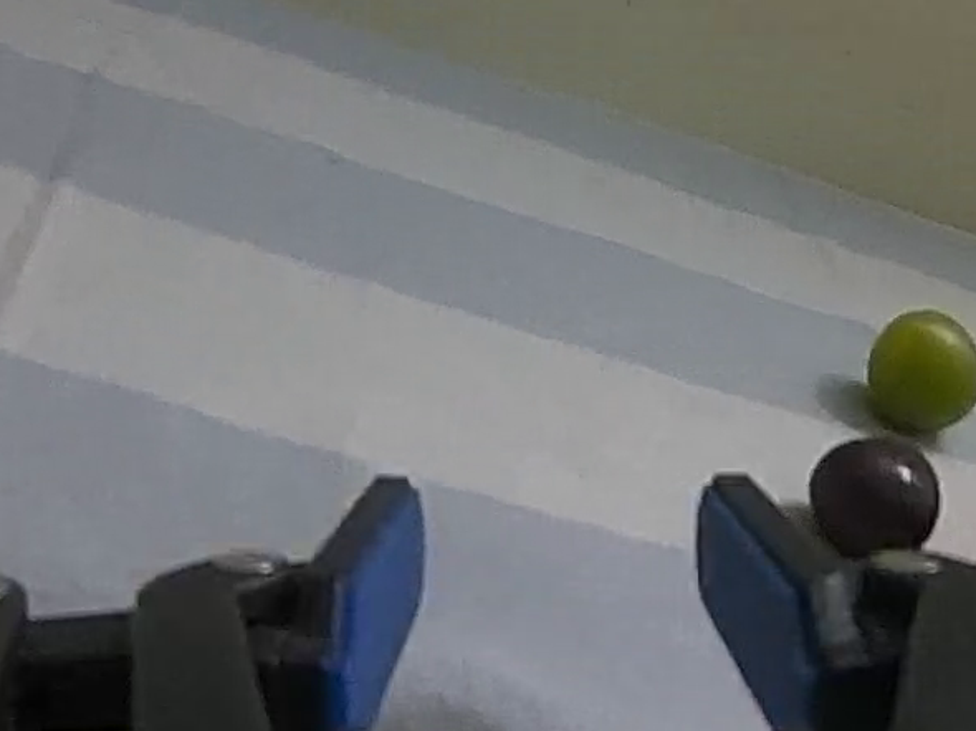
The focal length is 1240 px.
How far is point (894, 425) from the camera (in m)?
0.295
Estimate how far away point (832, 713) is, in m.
0.106
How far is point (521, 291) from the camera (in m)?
0.285
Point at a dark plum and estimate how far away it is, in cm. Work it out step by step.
Position in the image: (870, 492)
Opposite edges: (809, 506), (940, 486)
Apparent span = √((940 - 809)² + (506 - 486)²) = 133 px
Actual span ≈ 2.7 cm
Distance from the camera = focal length · actual span / apparent span = 1240 · 2.7 / 133 = 25.2 cm
